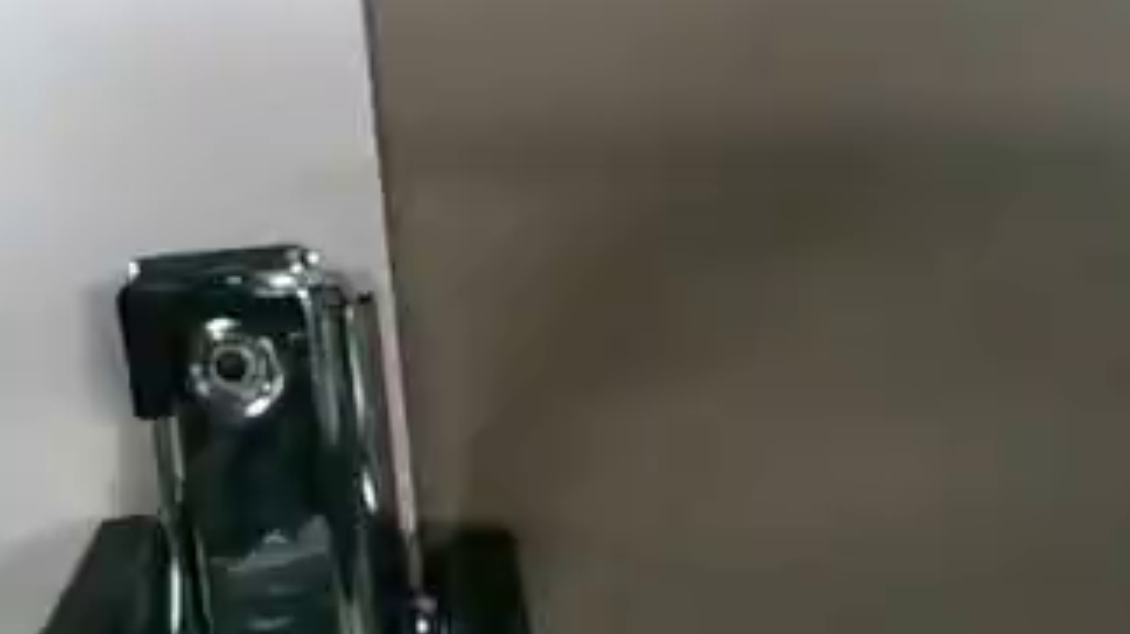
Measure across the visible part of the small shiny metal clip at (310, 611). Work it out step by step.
Real size ~ 2.6 cm
Opposite edges: (175, 630), (422, 597)
Apparent size = sqrt((422 - 175)**2 + (630 - 597)**2) = 249 px
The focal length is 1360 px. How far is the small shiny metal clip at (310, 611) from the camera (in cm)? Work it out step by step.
Distance from the camera = focal length * real size / apparent size = 1360 * 2.6 / 249 = 14.2 cm
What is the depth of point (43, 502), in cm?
15.7
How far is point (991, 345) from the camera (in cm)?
15.2
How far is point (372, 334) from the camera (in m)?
0.145
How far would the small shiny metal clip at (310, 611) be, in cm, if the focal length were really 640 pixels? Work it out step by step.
Distance from the camera = focal length * real size / apparent size = 640 * 2.6 / 249 = 6.7 cm
